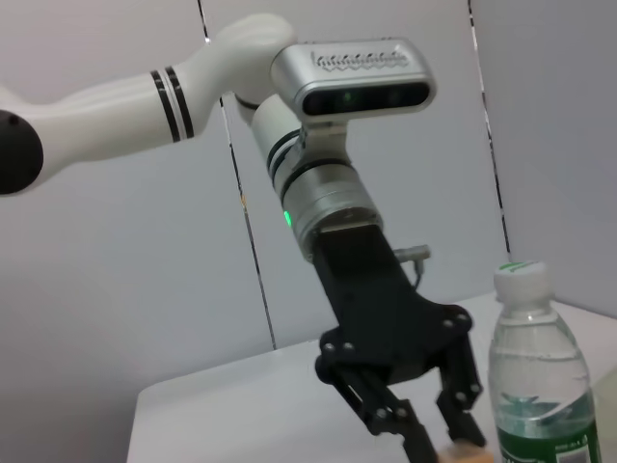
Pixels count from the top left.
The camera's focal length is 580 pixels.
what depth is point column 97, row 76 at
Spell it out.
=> eighty-two centimetres
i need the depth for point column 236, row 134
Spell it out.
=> eighty-seven centimetres
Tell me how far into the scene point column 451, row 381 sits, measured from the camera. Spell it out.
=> thirty-six centimetres
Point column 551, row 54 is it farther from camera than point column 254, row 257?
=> no
